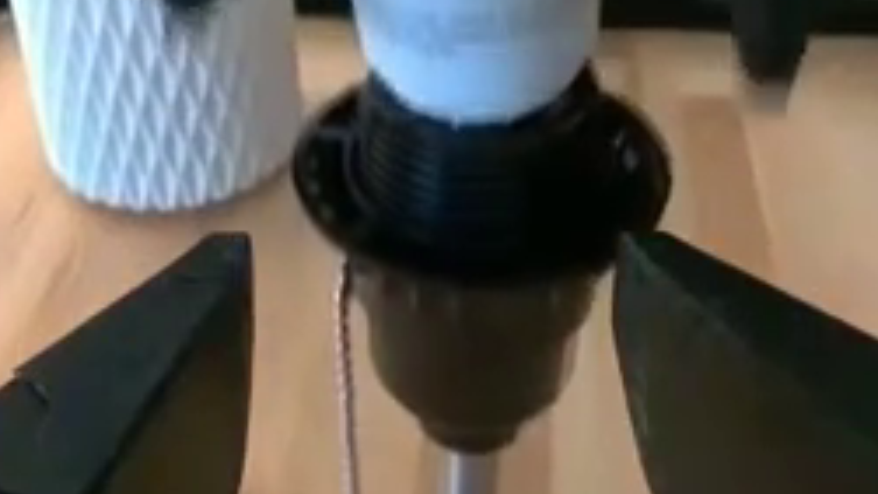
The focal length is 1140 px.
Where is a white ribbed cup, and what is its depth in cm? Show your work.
Position in the image: (166, 92)
Edges: (21, 50), (291, 11)
Apparent size = √((291 - 21)² + (50 - 11)²) = 273 px
Actual size ≈ 11.2 cm
Depth = focal length × actual size / apparent size = 1140 × 11.2 / 273 = 46.8 cm
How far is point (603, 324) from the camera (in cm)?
41.9
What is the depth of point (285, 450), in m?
0.38
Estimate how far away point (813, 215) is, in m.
0.46
